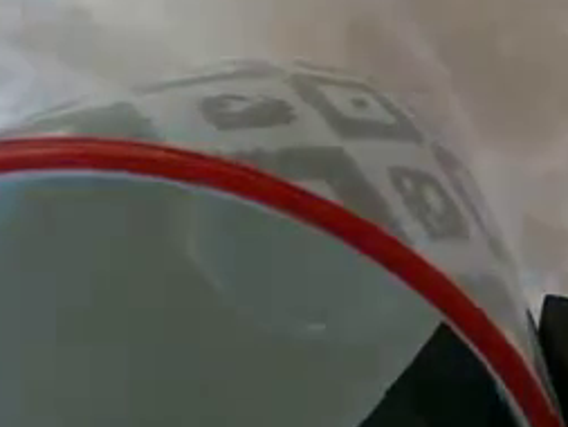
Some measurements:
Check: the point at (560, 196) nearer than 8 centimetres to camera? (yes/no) No.
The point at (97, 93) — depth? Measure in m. 0.20
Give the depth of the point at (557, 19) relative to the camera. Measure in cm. 16
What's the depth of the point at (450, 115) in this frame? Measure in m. 0.18
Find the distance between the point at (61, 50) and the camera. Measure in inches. 8
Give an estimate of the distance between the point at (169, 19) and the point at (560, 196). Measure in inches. 4
